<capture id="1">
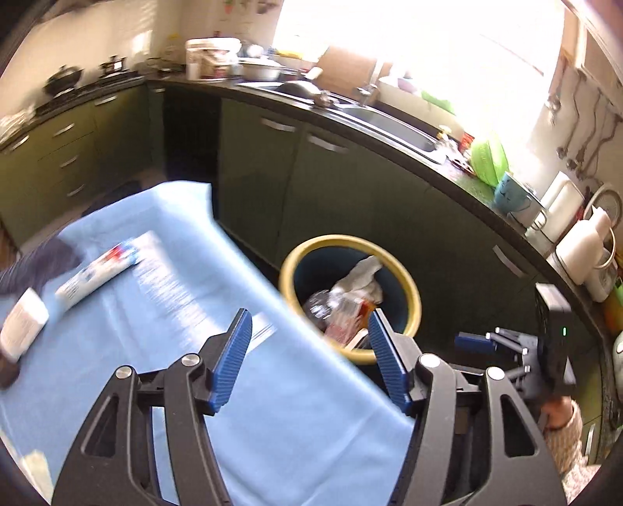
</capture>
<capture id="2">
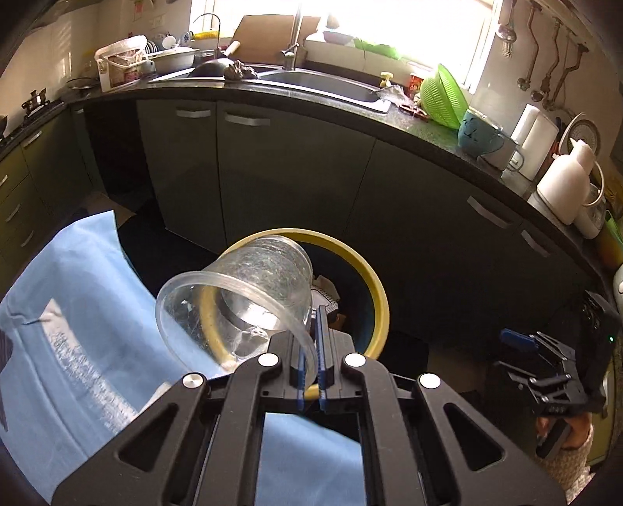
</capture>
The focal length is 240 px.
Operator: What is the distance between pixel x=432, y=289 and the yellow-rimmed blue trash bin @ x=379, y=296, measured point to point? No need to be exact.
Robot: ~47 centimeters
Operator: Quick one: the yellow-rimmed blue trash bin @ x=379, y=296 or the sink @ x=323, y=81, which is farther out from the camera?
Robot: The sink is the farther one.
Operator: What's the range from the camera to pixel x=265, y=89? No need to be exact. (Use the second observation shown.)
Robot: Depth: 44 centimeters.
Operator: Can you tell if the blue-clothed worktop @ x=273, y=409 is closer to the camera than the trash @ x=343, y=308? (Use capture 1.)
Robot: Yes
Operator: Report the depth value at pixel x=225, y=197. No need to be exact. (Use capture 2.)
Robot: I'd say 72 centimeters.
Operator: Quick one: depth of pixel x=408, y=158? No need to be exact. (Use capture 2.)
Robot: Around 43 centimeters.
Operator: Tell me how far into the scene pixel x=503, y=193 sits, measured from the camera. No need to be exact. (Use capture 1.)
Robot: Close to 45 centimeters.
